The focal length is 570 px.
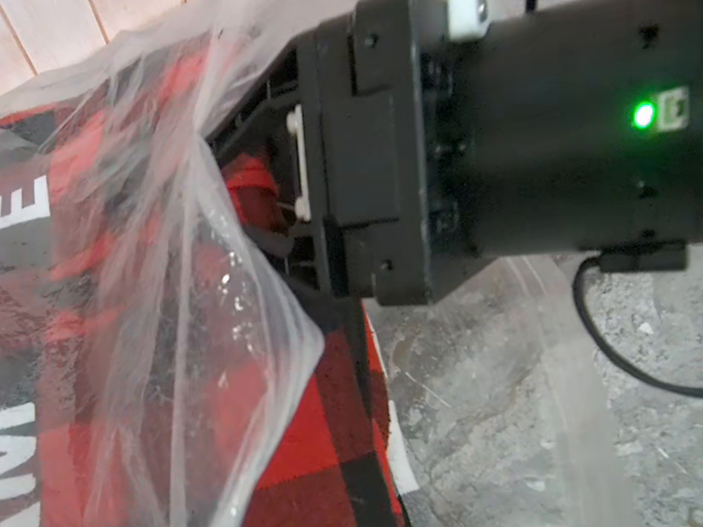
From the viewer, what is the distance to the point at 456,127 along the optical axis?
0.150 metres

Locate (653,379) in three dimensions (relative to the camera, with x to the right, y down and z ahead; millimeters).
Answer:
(134, 54, 316)

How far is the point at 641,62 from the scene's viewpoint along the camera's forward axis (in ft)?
0.459

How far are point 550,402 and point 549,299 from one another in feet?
0.177

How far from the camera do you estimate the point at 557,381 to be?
316 mm

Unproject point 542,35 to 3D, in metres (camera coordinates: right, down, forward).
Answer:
(0.039, -0.046, 0.150)

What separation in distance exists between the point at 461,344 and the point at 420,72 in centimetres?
21.1

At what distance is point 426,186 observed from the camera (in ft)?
0.454

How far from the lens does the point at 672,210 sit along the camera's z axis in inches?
5.52

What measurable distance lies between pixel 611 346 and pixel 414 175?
0.225 meters

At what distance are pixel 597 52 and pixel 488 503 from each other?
0.669ft

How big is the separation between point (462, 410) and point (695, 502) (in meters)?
0.096

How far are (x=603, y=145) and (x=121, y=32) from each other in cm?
46.3

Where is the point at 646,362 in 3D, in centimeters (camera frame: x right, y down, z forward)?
(13.3, 4.7, 32.2)

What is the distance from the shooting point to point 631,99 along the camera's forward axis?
139 mm

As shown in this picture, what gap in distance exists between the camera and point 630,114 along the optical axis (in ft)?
0.457

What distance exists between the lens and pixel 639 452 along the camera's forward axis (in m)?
0.299

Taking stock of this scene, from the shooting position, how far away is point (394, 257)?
14.2cm
